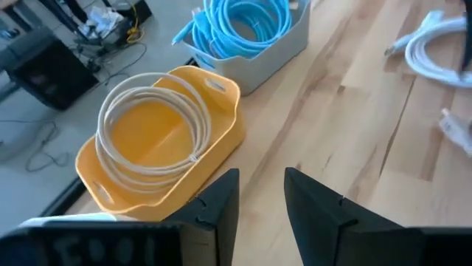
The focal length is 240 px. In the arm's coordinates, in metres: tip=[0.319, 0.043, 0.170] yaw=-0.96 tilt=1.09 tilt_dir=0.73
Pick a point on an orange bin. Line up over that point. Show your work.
Orange bin: pixel (159, 140)
Where the gripper would land: below the picture
Gap right in the picture ≈ -0.177 m
Gap up in the picture ≈ 0.191 m
Picture right, in the arm's axes = (cos(yaw), sin(yaw)) = (cos(-0.96), sin(-0.96)) = (0.574, -0.819)
Picture up, in the arm's axes = (-sin(yaw), cos(yaw)) = (0.819, 0.574)
Move = gap right × picture right + gap up × picture up = -0.177 × (0.574, -0.819) + 0.191 × (0.819, 0.574) = (0.055, 0.255) m
Goal = tip + move = (0.319, 0.043) + (0.055, 0.255) = (0.374, 0.298) m
Length of the move = √(0.055² + 0.255²) = 0.261 m
Lined up before the move (within 0.02 m)? 0.261 ≥ 0.02, so no
